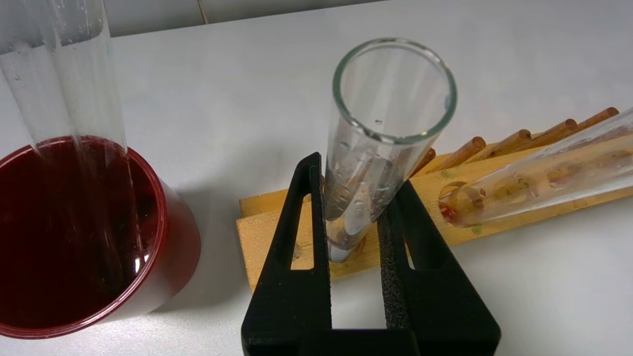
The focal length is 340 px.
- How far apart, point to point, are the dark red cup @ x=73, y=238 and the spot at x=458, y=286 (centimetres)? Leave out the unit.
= 19.3
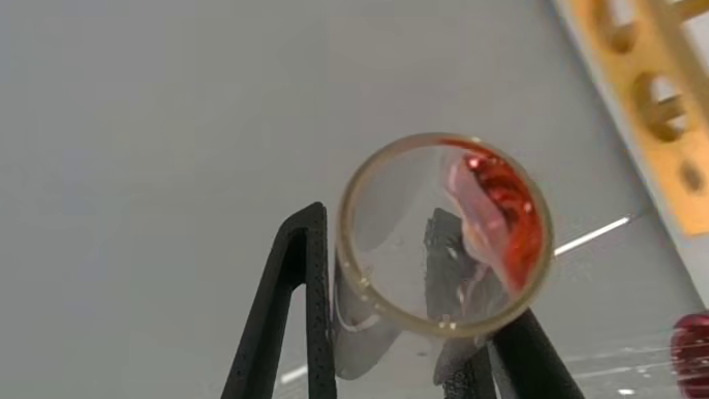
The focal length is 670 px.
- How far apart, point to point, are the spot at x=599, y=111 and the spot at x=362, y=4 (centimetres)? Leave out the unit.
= 16.8
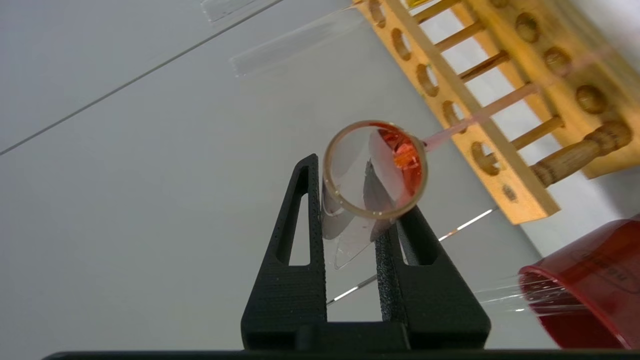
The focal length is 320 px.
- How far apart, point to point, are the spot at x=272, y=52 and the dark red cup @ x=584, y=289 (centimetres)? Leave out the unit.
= 43.9
